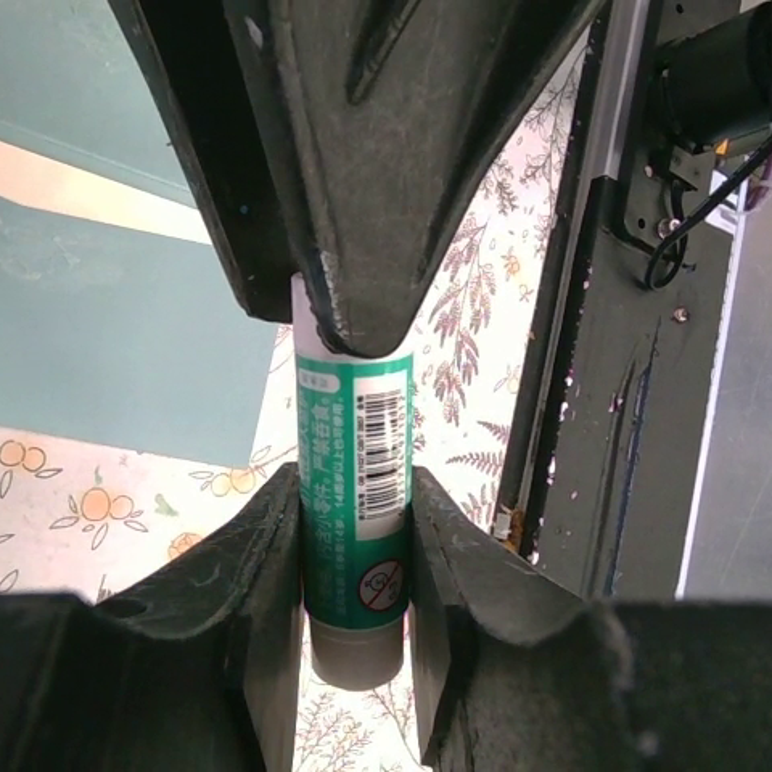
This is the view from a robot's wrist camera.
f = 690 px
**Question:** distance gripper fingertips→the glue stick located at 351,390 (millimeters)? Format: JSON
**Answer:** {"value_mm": 47}

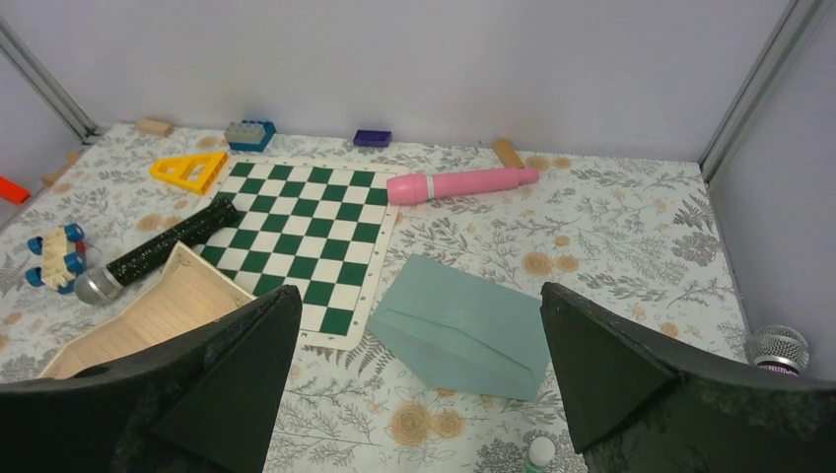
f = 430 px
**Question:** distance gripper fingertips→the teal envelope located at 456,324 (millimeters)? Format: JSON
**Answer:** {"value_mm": 393}

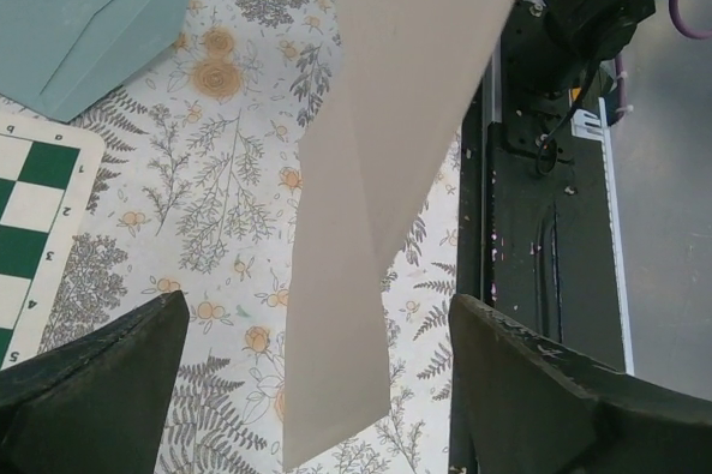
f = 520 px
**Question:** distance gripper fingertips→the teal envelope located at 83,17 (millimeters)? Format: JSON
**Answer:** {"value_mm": 434}

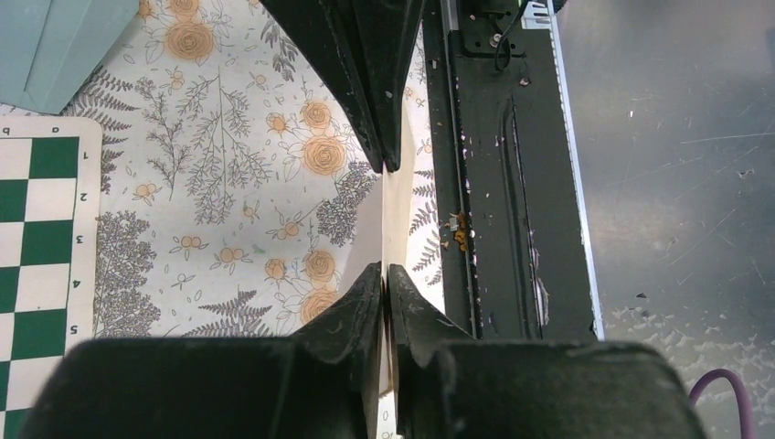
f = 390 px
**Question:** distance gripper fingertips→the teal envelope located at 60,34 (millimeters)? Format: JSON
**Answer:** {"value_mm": 413}

